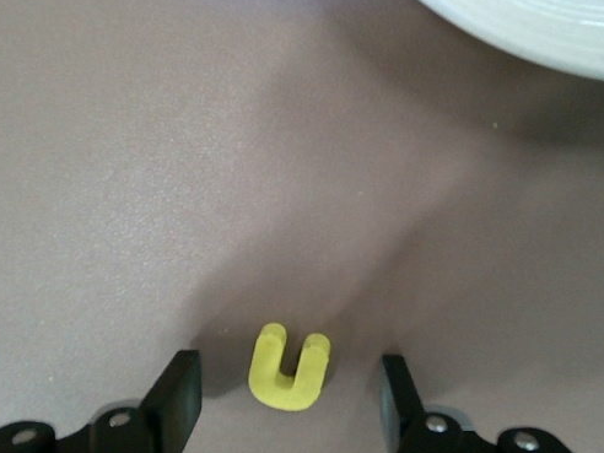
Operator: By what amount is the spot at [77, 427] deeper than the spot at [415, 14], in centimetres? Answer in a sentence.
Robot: I'd say 4.3 centimetres.
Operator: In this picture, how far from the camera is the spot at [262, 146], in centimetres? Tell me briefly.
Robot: Depth: 14.3 centimetres.
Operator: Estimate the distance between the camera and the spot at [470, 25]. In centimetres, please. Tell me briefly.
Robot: Approximately 10.2 centimetres.
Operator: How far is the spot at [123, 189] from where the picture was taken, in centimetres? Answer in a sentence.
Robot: The depth is 15.2 centimetres.
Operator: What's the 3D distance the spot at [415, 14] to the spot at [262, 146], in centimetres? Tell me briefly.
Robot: Roughly 5.8 centimetres in a straight line.
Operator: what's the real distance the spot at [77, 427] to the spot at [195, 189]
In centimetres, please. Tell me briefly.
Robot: ~9.6 centimetres
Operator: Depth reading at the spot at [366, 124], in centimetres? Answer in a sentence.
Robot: The spot at [366, 124] sits about 13.8 centimetres away.
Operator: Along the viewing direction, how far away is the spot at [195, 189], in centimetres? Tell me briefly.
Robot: 14.9 centimetres, roughly.
